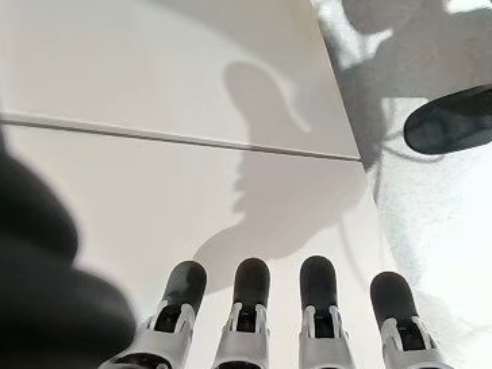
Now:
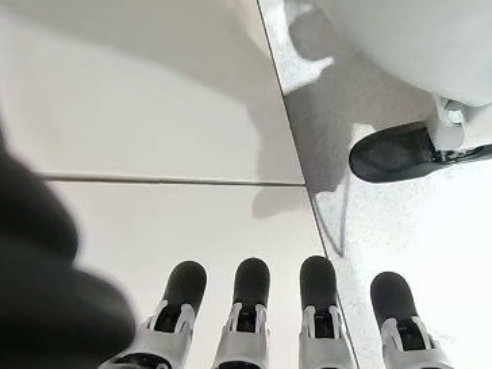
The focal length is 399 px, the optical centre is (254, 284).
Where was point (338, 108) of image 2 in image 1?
[391, 80]
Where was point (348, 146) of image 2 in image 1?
[401, 118]
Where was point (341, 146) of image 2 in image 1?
[394, 118]
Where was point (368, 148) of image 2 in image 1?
[424, 117]
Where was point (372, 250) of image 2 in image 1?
[431, 226]
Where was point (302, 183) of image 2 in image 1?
[356, 157]
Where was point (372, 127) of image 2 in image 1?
[429, 96]
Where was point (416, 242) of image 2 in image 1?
[480, 215]
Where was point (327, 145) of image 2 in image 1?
[379, 118]
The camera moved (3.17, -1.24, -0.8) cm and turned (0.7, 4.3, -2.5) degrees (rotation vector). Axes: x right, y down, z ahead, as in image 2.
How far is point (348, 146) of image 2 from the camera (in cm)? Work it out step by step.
In image 1: (401, 118)
Lens distortion: small
Corrected for the turn = (401, 118) rotated by (-0.7, -4.3, 2.5) degrees = (374, 133)
Parallax in x = 374 − 348 = 26 px
Pixels from centre = 374 − 254 = 120 px
Depth = (focal length × move right − pixels from centre × move ahead) ÷ parallax = (399 × 3.17 − 120 × (-0.8)) ÷ 26 = (1264.83 − (-96)) ÷ 26 = 1360.83 ÷ 26 = 52.3 cm
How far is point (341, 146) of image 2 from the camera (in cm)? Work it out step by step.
In image 1: (394, 118)
Lens distortion: small
Corrected for the turn = (394, 118) rotated by (-0.7, -4.3, 2.5) degrees = (367, 133)
Parallax in x = 367 − 341 = 26 px
Pixels from centre = 367 − 254 = 113 px
Depth = (focal length × move right − pixels from centre × move ahead) ÷ parallax = (399 × 3.17 − 113 × (-0.8)) ÷ 26 = (1264.83 − (-90.4)) ÷ 26 = 1355.23 ÷ 26 = 52.1 cm
